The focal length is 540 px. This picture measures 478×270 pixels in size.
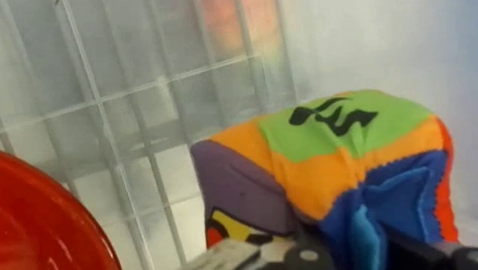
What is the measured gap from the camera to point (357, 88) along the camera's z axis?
28.3cm

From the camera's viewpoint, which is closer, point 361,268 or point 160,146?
point 361,268

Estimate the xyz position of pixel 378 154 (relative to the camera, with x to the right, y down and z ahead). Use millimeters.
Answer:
(40, 6, 153)

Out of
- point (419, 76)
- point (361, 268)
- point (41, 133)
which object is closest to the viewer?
point (361, 268)

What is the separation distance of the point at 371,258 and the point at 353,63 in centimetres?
15.9

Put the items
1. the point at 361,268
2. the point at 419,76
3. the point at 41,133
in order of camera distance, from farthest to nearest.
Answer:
the point at 419,76 > the point at 41,133 > the point at 361,268

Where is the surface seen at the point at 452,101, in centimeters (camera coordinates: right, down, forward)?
(11.6, -1.8, 29.5)

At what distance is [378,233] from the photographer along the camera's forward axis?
14.0cm

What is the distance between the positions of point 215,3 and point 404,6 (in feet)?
0.32

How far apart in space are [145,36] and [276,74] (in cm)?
6.6

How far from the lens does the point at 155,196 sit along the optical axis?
26.7cm

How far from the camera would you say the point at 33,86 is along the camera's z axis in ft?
0.78

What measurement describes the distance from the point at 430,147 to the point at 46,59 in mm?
165

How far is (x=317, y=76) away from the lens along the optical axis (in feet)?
0.90

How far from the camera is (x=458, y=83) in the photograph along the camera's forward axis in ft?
0.96

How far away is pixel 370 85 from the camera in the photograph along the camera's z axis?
285 mm

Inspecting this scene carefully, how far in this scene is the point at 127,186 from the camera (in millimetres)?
261

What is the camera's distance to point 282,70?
270 mm

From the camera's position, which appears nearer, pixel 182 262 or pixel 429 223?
pixel 429 223

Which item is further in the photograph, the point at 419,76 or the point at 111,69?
the point at 419,76

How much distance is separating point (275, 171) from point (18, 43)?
5.44 inches

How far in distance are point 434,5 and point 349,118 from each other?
0.15 metres

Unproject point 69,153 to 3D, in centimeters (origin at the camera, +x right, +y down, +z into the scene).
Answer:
(-7.8, 0.9, 24.9)
